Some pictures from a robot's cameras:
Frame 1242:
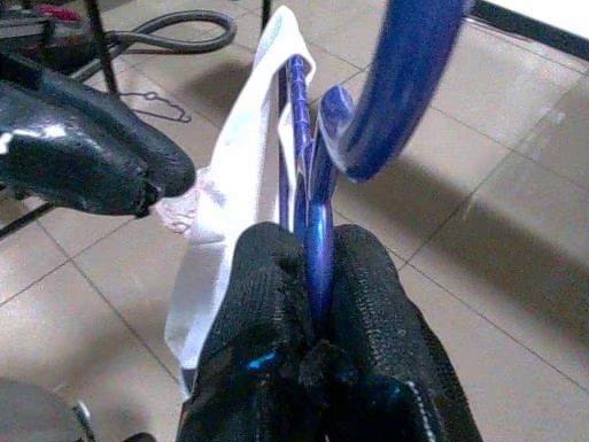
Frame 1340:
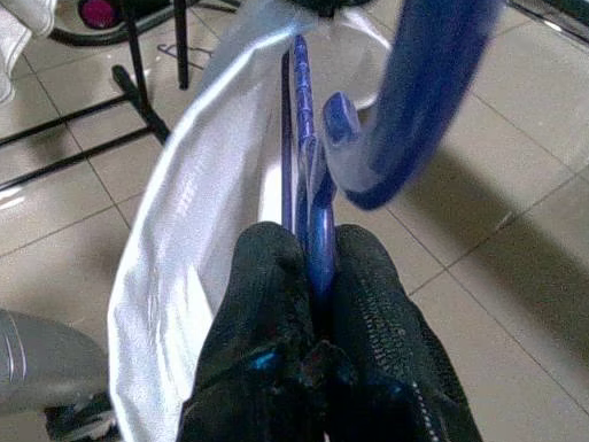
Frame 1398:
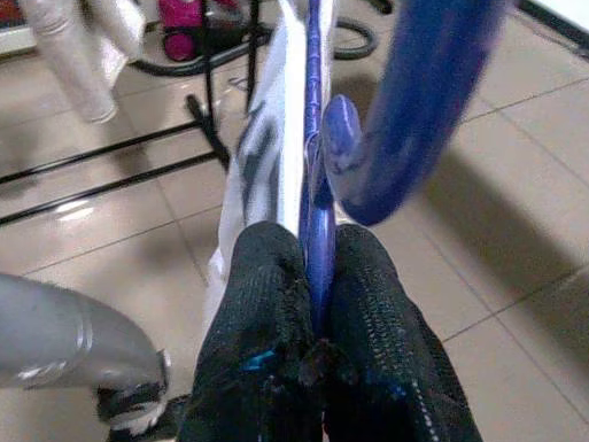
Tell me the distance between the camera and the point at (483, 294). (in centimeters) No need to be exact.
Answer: 111cm
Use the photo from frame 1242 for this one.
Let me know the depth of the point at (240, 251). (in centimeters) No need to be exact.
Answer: 8cm
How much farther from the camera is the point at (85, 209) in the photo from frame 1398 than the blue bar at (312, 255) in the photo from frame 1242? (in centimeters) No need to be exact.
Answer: 115cm
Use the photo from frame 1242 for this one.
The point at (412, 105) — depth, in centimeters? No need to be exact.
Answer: 5cm
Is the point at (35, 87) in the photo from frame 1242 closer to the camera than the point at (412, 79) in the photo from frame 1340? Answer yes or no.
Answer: no
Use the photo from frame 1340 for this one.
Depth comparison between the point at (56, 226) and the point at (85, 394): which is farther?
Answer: the point at (56, 226)
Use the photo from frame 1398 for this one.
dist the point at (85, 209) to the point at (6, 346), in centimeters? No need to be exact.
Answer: 91cm
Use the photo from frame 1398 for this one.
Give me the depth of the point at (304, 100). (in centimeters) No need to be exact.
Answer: 14cm
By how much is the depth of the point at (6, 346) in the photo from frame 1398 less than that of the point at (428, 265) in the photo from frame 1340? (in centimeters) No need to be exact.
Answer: 70cm
